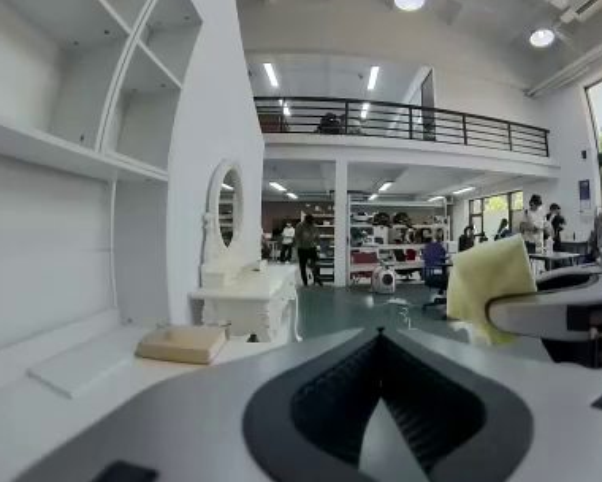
- If I'm looking through this camera, how far away is the spot at pixel 323,151 (feet)?
- 14.6 feet or so.
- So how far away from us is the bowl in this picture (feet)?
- I don't see a bowl.
- Given 32 feet, is the spot at pixel 381,62 nearer the camera than that? Write 1 for yes and 0 for no.
- 1
